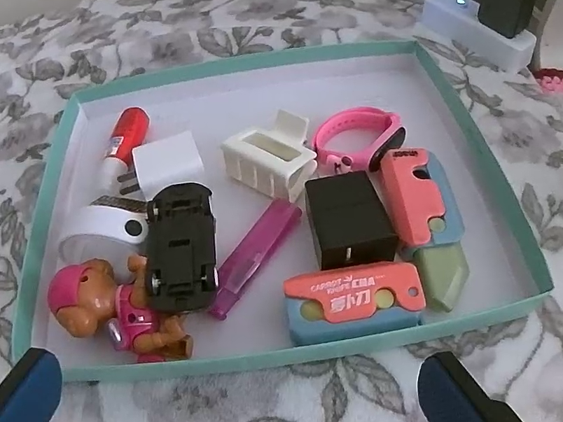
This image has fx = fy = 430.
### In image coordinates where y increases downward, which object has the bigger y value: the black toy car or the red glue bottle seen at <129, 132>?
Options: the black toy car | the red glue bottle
the black toy car

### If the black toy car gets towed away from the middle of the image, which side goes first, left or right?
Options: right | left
left

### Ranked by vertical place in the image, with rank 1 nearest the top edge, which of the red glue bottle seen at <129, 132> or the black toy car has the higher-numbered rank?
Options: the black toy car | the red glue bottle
the black toy car

